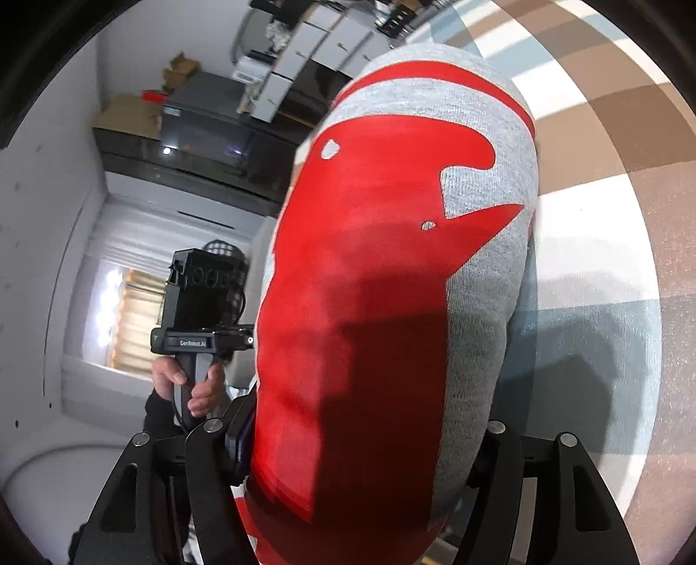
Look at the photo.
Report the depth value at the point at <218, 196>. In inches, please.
83 inches.
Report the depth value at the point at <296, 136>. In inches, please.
61 inches.
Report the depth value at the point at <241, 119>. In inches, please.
52 inches.
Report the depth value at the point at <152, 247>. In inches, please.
85 inches.
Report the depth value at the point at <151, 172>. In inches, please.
66 inches.
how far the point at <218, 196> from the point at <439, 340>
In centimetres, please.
roughly 261 centimetres
